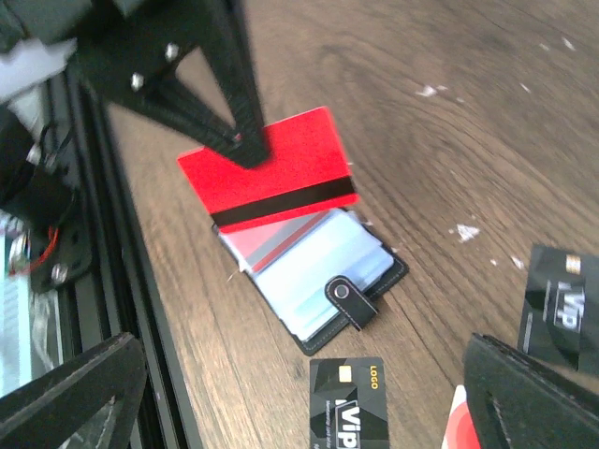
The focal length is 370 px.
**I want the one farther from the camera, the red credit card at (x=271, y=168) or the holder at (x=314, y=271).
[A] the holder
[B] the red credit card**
A

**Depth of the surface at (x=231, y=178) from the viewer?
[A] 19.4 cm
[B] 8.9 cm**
A

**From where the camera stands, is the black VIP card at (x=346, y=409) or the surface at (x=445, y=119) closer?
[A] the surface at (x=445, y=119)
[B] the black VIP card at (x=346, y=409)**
B

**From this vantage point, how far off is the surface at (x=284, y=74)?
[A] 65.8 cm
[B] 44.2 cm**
B

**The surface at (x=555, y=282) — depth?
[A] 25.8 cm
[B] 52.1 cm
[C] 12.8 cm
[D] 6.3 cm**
A

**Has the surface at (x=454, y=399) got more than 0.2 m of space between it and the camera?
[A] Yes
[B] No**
A

